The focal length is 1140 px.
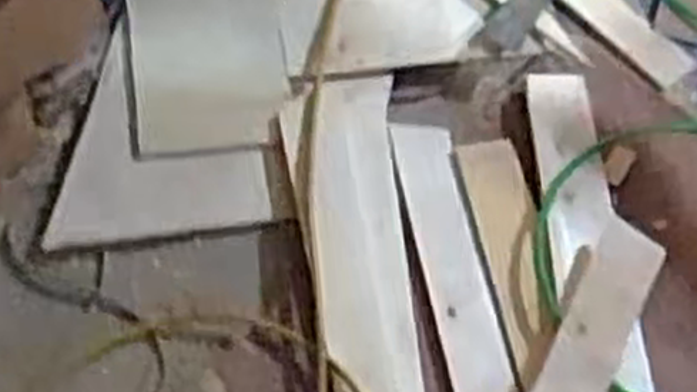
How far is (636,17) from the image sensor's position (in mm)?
1249

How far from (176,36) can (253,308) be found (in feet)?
1.014

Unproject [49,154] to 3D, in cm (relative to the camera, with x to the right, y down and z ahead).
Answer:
(-30.4, -4.1, 118.5)

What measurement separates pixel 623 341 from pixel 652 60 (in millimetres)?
353

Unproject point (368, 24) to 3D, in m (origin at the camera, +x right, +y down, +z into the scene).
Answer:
(0.022, -0.182, 1.239)

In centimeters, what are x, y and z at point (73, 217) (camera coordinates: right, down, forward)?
(-26.8, 2.2, 113.2)

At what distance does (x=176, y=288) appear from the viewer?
1.108 m

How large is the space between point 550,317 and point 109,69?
20.62 inches

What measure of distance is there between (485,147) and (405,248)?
0.469 ft

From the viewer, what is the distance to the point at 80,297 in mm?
1100

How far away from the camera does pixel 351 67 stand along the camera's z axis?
1.214 metres

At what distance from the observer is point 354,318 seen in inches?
41.93

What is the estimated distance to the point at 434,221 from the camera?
1132 millimetres

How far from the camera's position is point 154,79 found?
1188mm

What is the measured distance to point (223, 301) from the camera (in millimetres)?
1098

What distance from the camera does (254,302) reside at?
43.19 inches
